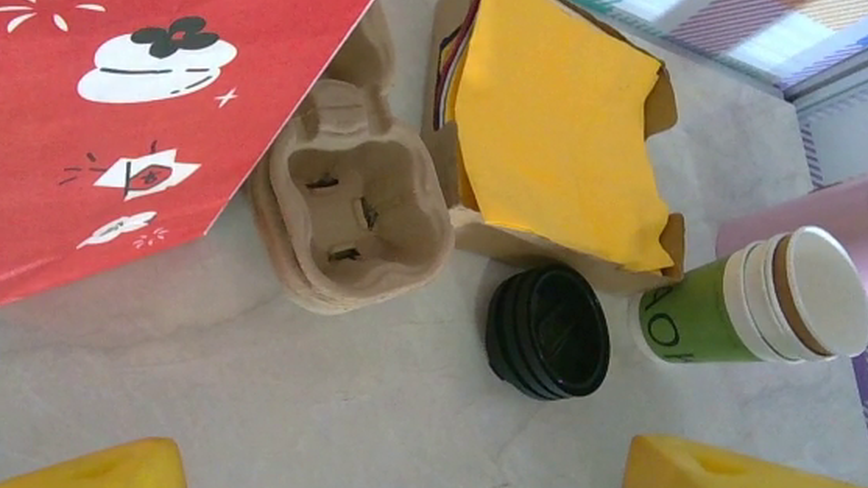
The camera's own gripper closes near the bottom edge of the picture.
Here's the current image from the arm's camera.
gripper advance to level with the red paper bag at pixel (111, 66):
8 cm.
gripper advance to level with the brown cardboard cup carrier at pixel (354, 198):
28 cm.
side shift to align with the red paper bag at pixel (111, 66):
7 cm left.
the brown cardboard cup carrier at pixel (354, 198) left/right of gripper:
Left.
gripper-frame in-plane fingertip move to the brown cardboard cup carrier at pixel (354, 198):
3 cm left, 7 cm down.
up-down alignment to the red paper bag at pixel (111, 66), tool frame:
5 cm up.
